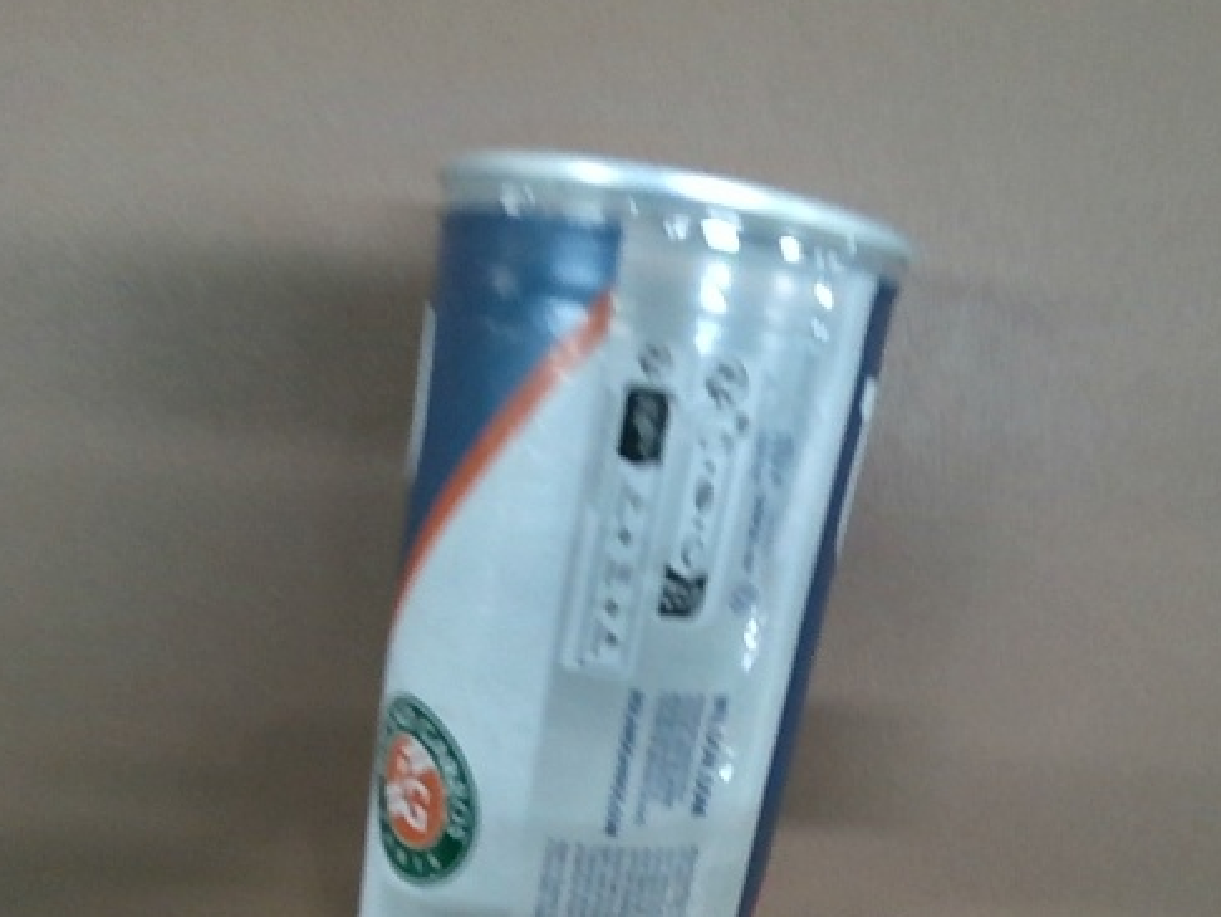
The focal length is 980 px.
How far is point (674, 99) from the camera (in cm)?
17.7
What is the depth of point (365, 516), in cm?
19.6
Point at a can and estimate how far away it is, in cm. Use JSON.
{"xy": [654, 340], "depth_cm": 12.5}
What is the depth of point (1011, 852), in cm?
21.7
